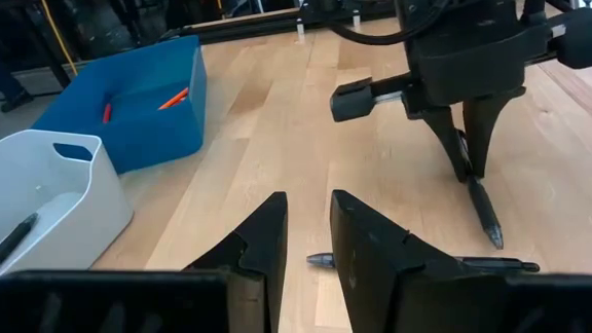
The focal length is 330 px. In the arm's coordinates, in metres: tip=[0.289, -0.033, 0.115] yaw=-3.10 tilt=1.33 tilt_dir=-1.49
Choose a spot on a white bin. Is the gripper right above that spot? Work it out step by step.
White bin: at (19, 180)
Spot straight below the gripper: below the image
Error right in the image ≈ -0.291 m
Error up in the image ≈ 0.181 m
Image right, in the arm's axes = (cos(yaw), sin(yaw)) = (cos(-3.10), sin(-3.10)) = (-0.999, -0.042)
Image up, in the arm's axes = (-sin(yaw), cos(yaw)) = (0.042, -0.999)
Move = error right × image right + error up × image up = -0.291 × (-0.999, -0.042) + 0.181 × (0.042, -0.999) = (0.298, -0.169) m
Goal = tip + move = (0.289, -0.033) + (0.298, -0.169) = (0.587, -0.202) m
Distance to move = √(0.298² + (-0.169)²) = 0.343 m
Lined up (within 0.02 m)? 0.343 ≥ 0.02, so no
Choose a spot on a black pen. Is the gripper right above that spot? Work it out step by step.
Black pen: at (11, 242)
Spot straight below the gripper: below the image
Error right in the image ≈ -0.284 m
Error up in the image ≈ 0.130 m
Image right, in the arm's axes = (cos(yaw), sin(yaw)) = (cos(-3.10), sin(-3.10)) = (-0.999, -0.042)
Image up, in the arm's axes = (-sin(yaw), cos(yaw)) = (0.042, -0.999)
Move = error right × image right + error up × image up = -0.284 × (-0.999, -0.042) + 0.130 × (0.042, -0.999) = (0.289, -0.118) m
Goal = tip + move = (0.289, -0.033) + (0.289, -0.118) = (0.578, -0.151) m
Distance to move = √(0.289² + (-0.118)²) = 0.312 m
Lined up (within 0.02 m)? 0.312 ≥ 0.02, so no
